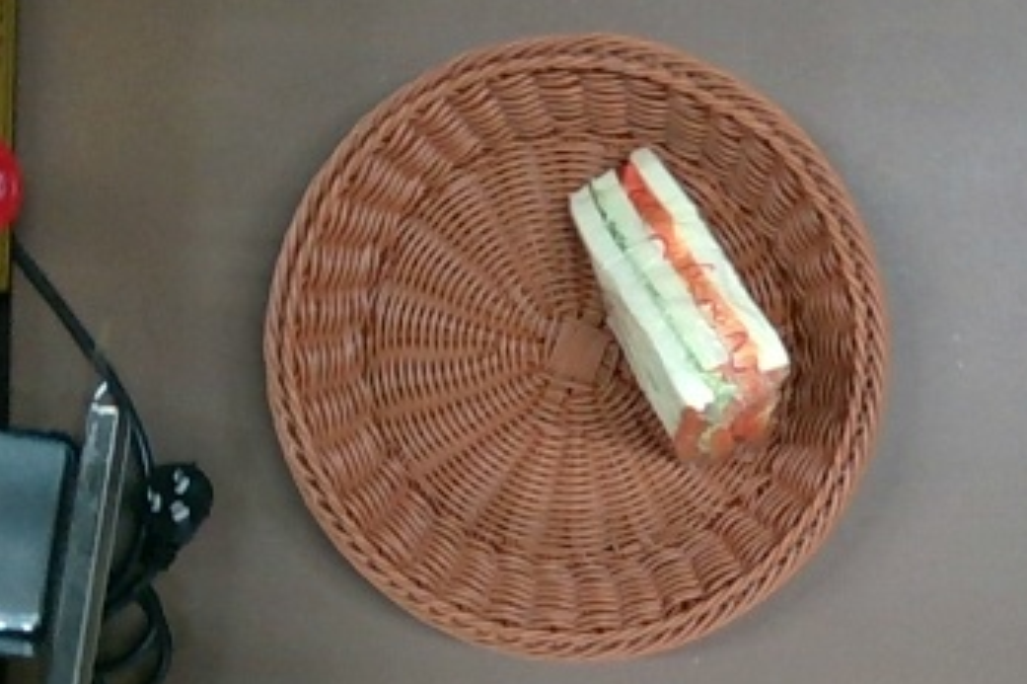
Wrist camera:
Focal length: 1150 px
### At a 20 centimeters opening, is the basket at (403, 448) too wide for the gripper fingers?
Yes

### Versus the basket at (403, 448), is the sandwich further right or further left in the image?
Right

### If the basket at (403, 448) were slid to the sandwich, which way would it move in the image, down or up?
Up

